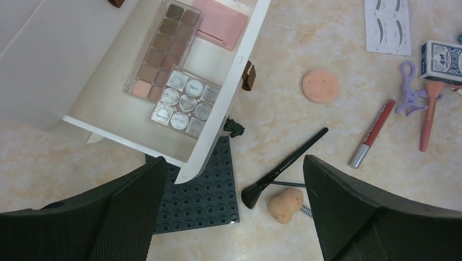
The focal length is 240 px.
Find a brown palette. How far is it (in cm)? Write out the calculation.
Location: (177, 28)
Edge pixels: (149, 45), (184, 60)
Size in the image = √((184 − 149)² + (60 − 45)²) = 38 px
True size ≈ 4.6 cm
Depth = focal length × true size ÷ size in the image = 240 × 4.6 ÷ 38 = 29.1 cm
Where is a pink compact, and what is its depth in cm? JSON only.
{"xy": [223, 24], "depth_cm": 30.3}
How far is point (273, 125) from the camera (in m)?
0.38
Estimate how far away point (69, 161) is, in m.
0.35
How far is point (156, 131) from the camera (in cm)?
27.9
